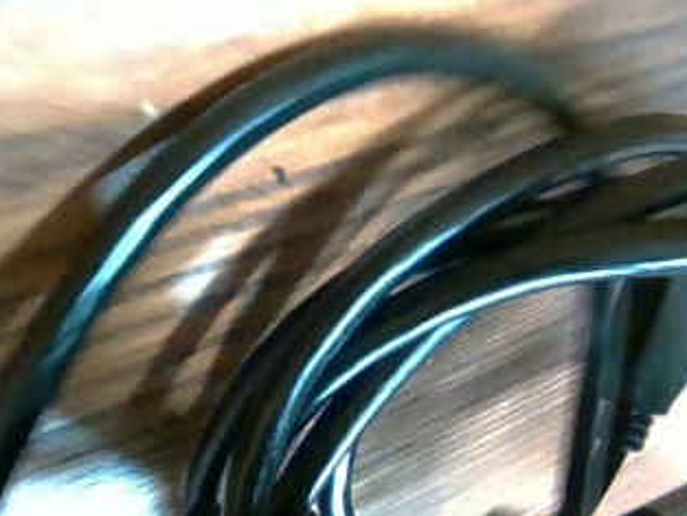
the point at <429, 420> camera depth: 12.2 cm
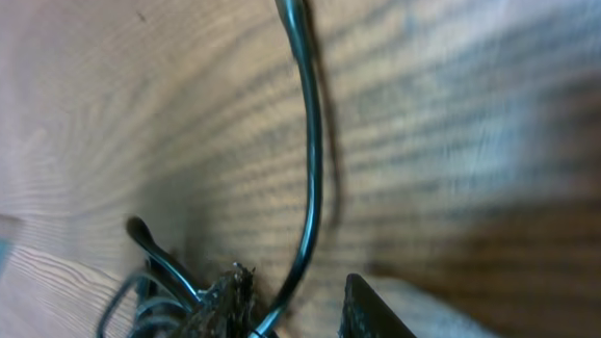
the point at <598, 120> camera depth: 6.9 cm
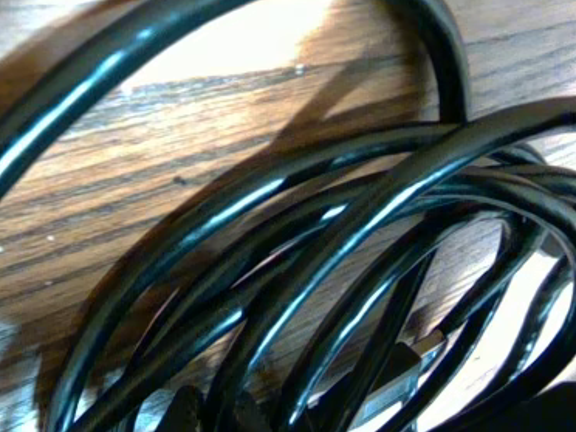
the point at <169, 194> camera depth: 6.6 cm
